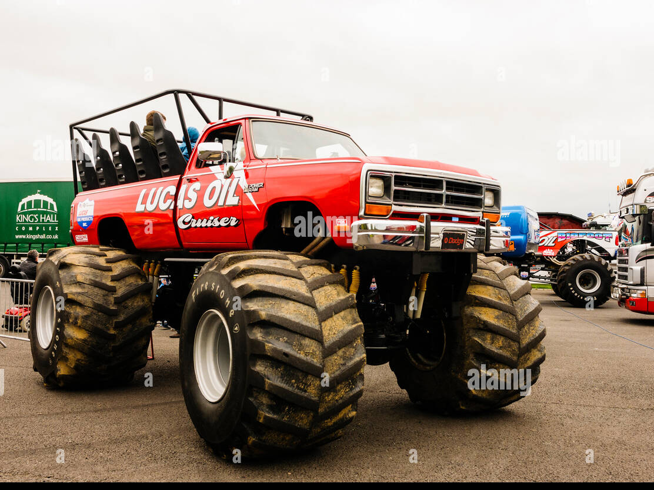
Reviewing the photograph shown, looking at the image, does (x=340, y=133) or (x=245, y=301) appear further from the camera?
(x=340, y=133)

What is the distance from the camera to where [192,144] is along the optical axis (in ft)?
22.5

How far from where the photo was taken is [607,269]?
18.3 m

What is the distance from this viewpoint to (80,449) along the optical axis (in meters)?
4.60

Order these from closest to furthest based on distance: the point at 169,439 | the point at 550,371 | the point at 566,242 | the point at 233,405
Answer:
1. the point at 233,405
2. the point at 169,439
3. the point at 550,371
4. the point at 566,242

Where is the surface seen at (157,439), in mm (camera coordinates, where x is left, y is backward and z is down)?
(1385, -4869, 1596)

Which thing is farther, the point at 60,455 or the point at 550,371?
the point at 550,371

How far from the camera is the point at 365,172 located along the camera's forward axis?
444 cm

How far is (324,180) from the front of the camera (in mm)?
4658

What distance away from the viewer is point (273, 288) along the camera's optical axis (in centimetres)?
403

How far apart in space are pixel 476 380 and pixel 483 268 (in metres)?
1.03

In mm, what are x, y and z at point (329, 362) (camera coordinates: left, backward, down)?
(-13, -3896, 770)

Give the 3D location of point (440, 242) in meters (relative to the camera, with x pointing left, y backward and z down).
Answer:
(-0.86, -4.56, -0.02)

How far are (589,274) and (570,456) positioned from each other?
15.2 metres

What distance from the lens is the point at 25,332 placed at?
37.5 ft

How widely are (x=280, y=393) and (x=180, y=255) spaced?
3358 millimetres

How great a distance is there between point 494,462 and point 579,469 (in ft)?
1.94

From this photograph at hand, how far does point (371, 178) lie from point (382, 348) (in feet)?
4.60

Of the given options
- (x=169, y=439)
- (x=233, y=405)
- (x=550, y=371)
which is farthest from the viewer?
(x=550, y=371)

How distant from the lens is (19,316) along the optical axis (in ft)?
36.0

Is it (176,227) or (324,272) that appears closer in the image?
(324,272)

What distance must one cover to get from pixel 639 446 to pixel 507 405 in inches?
50.6
